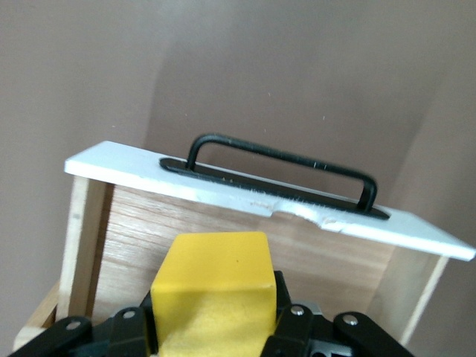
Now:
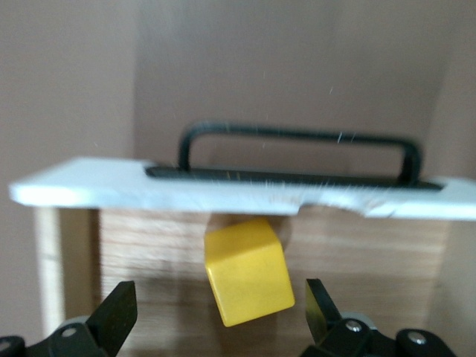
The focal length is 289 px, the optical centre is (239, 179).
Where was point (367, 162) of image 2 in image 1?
[344, 184]
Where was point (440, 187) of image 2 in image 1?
[388, 216]
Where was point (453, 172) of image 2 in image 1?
[415, 206]
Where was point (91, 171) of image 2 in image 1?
[117, 155]
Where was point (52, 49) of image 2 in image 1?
[91, 38]
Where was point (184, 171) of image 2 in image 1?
[190, 170]
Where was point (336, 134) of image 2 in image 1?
[312, 162]
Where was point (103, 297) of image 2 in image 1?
[104, 257]
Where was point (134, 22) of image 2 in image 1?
[166, 29]
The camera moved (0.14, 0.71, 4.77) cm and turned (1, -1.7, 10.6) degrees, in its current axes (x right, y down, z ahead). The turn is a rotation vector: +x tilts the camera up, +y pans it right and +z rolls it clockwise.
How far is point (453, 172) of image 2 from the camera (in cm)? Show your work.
Same point in image 1: (415, 206)
Lens distortion: small
Without the rotation = (415, 206) rotated by (-1, 1.7, -10.6) degrees = (430, 177)
Parallax in x = 430 - 453 = -23 px
Pixels from centre = 430 - 239 = 191 px
Depth = (focal length * move right - pixels from centre * move ahead) / parallax = (289 * 0.14 - 191 * 4.77) / (-23) = (40.46 - 911.07) / (-23) = -870.61 / (-23) = 37.9 cm
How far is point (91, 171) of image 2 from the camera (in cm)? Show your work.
Same point in image 1: (117, 155)
Lens distortion: small
Without the rotation = (117, 155) rotated by (-1, 1.7, -10.6) degrees = (125, 182)
Parallax in x = 125 - 91 = 34 px
Pixels from centre = 125 - 239 = -114 px
Depth = (focal length * move right - pixels from centre * move ahead) / parallax = (289 * 0.14 - (-114) * 4.77) / 34 = (40.46 - (-543.78)) / 34 = 584.24 / 34 = 17.2 cm
